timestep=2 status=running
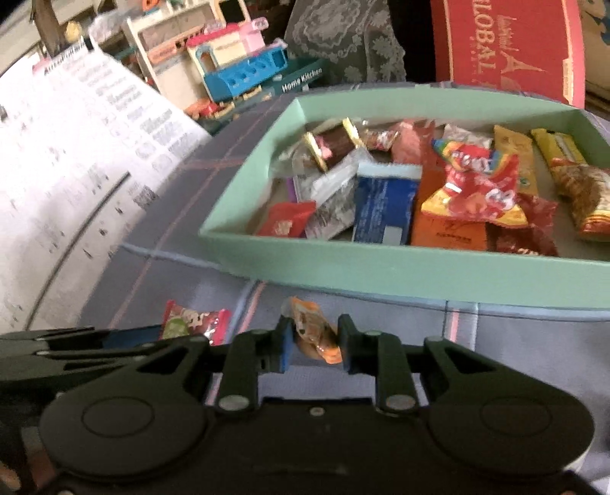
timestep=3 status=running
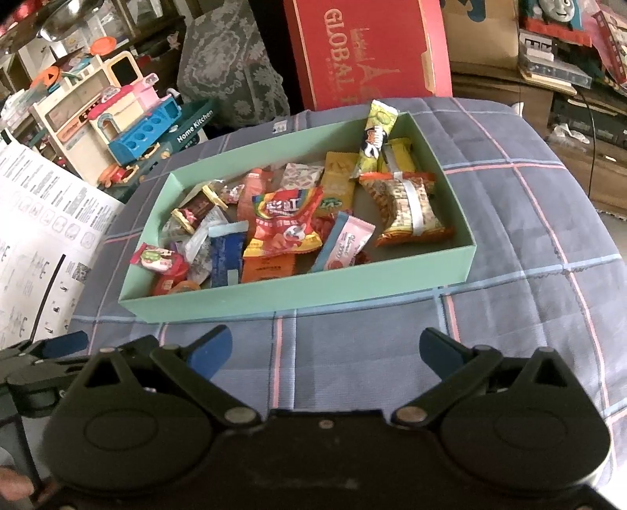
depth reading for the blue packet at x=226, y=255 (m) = 0.308
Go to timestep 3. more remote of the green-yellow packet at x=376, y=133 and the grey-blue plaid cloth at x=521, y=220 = green-yellow packet
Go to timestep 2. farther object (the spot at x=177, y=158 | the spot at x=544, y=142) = spot at x=177, y=158
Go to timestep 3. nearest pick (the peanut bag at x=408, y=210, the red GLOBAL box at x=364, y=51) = peanut bag
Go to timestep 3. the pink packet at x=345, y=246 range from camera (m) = 0.272
